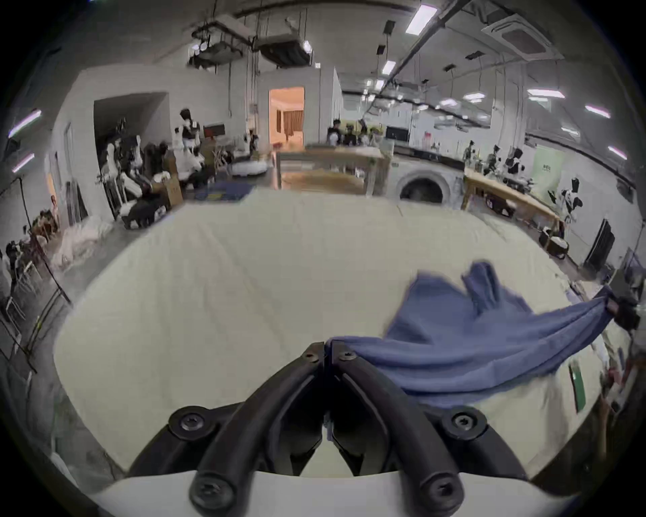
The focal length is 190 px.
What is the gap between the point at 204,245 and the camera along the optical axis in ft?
1.30

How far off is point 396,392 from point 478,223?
927 mm

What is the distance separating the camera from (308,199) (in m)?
0.64

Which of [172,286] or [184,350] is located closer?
[184,350]

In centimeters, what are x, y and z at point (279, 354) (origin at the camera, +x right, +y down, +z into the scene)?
(-5.8, 12.5, 22.9)

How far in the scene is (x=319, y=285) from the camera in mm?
332

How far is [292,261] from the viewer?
378mm

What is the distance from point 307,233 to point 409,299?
0.910 feet

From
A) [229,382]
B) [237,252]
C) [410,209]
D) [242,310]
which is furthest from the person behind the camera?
[410,209]

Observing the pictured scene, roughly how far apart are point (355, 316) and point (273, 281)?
15.3 cm

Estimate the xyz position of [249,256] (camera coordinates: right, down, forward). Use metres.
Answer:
(-0.153, -0.006, 0.379)

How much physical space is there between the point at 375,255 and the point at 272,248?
22.6 centimetres

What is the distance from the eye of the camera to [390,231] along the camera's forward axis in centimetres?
51.4

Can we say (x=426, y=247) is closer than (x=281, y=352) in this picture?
No

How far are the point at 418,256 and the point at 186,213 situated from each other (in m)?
0.72

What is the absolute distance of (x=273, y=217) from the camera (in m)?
0.52

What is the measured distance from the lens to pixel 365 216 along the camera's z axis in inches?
22.41

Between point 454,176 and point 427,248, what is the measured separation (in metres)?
1.04

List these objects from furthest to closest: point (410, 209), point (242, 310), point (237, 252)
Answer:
1. point (410, 209)
2. point (237, 252)
3. point (242, 310)

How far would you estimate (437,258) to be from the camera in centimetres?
42.6

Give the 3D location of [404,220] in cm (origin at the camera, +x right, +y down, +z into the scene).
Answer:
(26.5, -12.8, 58.3)

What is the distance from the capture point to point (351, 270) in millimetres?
370

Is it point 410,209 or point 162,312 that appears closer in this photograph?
point 162,312
